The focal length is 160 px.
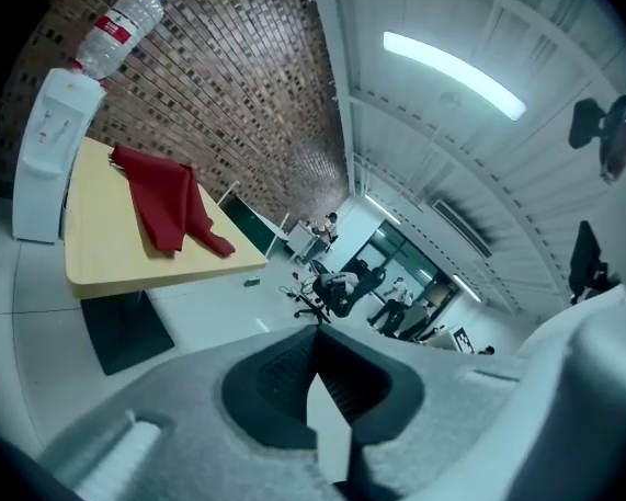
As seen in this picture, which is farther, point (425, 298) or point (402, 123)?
point (425, 298)

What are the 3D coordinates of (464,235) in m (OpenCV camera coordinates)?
(2.475, -0.240, 2.137)

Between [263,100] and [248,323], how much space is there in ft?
6.545

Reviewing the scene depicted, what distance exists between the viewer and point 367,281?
6.308ft

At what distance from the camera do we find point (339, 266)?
449.0 cm

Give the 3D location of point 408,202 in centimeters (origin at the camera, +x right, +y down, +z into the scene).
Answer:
(197.6, -100.0, 307.4)

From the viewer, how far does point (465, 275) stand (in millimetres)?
3641

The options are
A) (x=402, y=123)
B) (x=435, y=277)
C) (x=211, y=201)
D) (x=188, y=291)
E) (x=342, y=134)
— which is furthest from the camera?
(x=435, y=277)

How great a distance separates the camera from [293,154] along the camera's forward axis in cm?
200.9

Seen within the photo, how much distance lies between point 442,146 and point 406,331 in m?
2.690

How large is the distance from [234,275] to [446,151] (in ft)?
9.391

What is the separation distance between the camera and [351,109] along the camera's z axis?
85.84 inches

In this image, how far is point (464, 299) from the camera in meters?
3.571

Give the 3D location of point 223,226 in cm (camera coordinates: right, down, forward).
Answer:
(-35.5, -9.4, 60.9)

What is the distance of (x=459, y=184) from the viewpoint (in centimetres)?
191.4

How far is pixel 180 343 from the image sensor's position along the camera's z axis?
0.735 m

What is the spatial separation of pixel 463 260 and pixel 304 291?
13.298 ft

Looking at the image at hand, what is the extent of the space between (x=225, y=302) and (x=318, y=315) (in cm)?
117.0

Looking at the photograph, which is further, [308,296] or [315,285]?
[308,296]

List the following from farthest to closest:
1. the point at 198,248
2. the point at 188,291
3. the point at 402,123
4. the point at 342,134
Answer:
the point at 342,134 → the point at 402,123 → the point at 188,291 → the point at 198,248

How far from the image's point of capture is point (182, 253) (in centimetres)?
32.3

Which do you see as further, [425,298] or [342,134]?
[425,298]

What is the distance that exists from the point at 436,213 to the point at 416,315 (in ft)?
5.740
